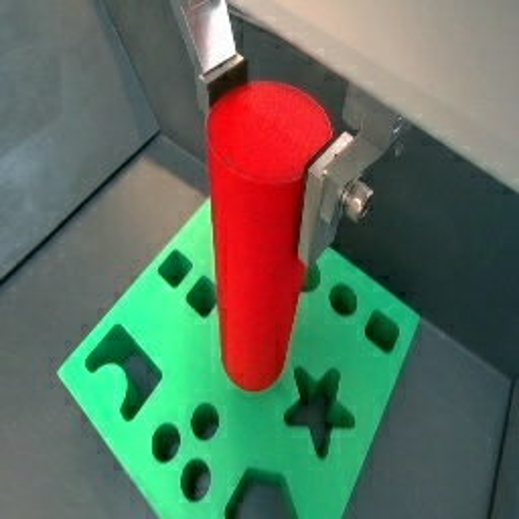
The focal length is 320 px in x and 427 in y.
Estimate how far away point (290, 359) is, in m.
0.272
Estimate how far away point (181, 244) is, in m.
0.324
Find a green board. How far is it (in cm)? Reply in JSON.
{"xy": [151, 378], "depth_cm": 30.9}
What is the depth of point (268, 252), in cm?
14.1
